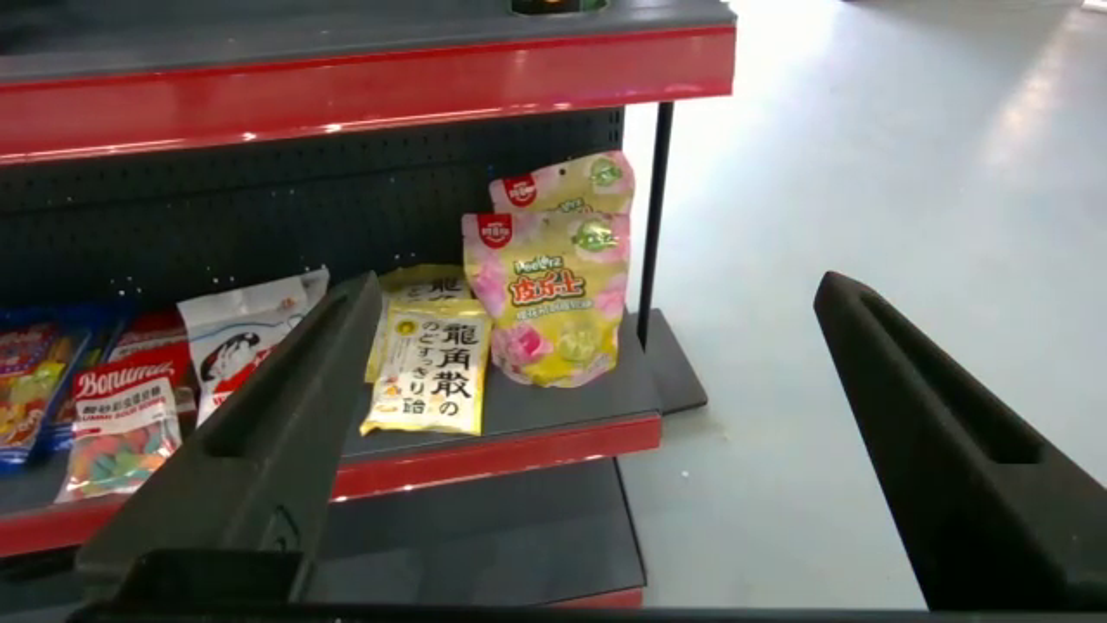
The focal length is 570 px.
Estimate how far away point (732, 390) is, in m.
1.228
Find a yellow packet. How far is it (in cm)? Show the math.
Location: (428, 388)
Edges: (381, 366), (485, 366)
Span in the image = 485 - 381 = 104 px
Physical span ≈ 12.0 cm
Distance from the camera = focal length × physical span / span in the image = 570 × 12.0 / 104 = 65.8 cm
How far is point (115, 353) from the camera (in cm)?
69.8
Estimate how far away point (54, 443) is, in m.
0.629
